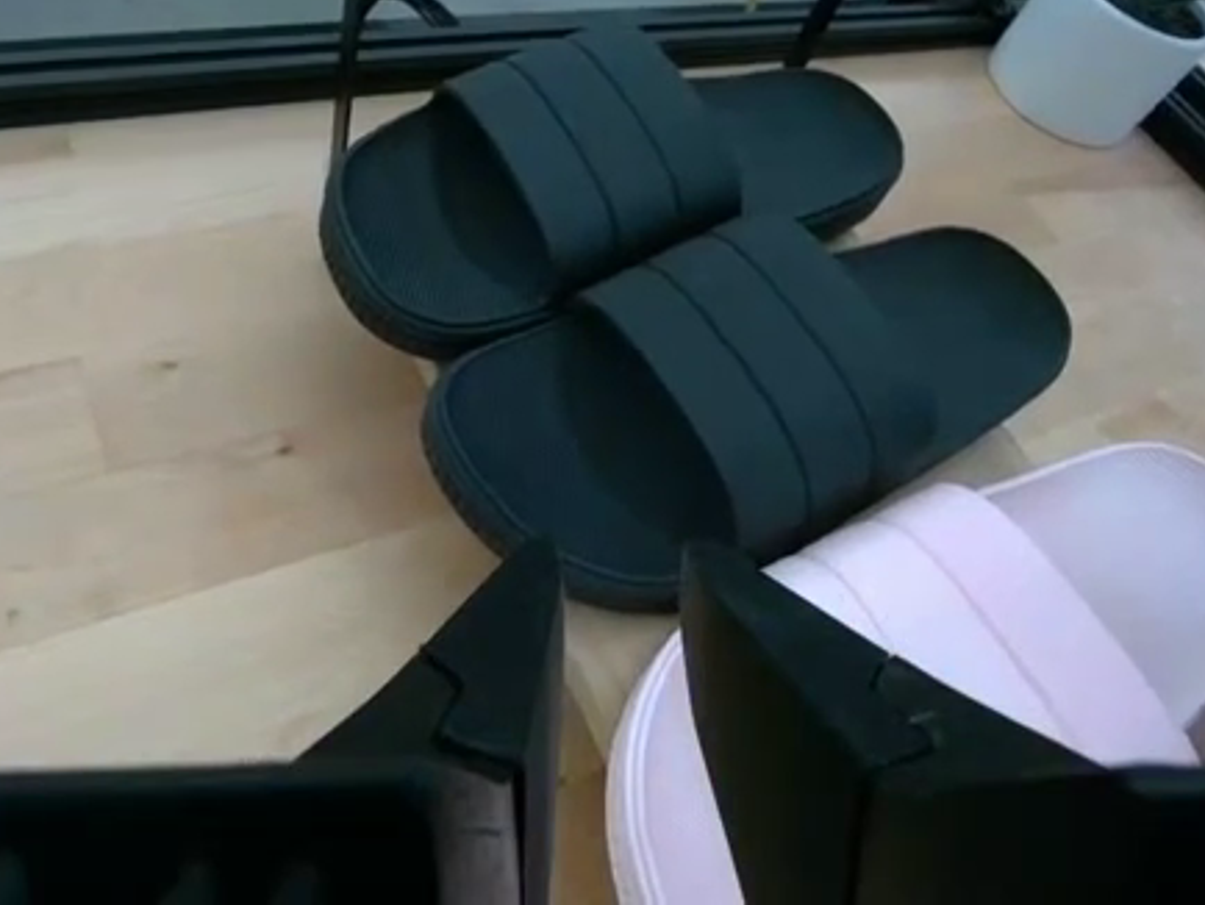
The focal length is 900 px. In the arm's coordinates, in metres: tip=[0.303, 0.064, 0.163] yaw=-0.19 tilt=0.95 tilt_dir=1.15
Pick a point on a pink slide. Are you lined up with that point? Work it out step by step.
Pink slide: at (1042, 584)
Where the gripper would land if lowered straight down: (388, 804)
Error right in the image ≈ 0.136 m
Error up in the image ≈ 0.038 m
Image right, in the arm's axes = (cos(yaw), sin(yaw)) = (cos(-0.19), sin(-0.19)) = (0.982, -0.189)
Image up, in the arm's axes = (-sin(yaw), cos(yaw)) = (0.189, 0.982)
Move = error right × image right + error up × image up = 0.136 × (0.982, -0.189) + 0.038 × (0.189, 0.982) = (0.141, 0.012) m
New position = tip + move = (0.303, 0.064) + (0.141, 0.012) = (0.444, 0.076) m
Distance to move = √(0.141² + 0.012²) = 0.142 m
Lined up (within 0.02 m)? 0.142 ≥ 0.02, so no
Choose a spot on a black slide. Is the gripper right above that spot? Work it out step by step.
Black slide: at (764, 376)
Where the gripper would land if lowered straight down: (388, 804)
Error right in the image ≈ 0.075 m
Error up in the image ≈ 0.094 m
Image right, in the arm's axes = (cos(yaw), sin(yaw)) = (cos(-0.19), sin(-0.19)) = (0.982, -0.189)
Image up, in the arm's axes = (-sin(yaw), cos(yaw)) = (0.189, 0.982)
Move = error right × image right + error up × image up = 0.075 × (0.982, -0.189) + 0.094 × (0.189, 0.982) = (0.091, 0.078) m
New position = tip + move = (0.303, 0.064) + (0.091, 0.078) = (0.394, 0.142) m
Distance to move = √(0.091² + 0.078²) = 0.120 m
Lined up (within 0.02 m)? 0.120 ≥ 0.02, so no
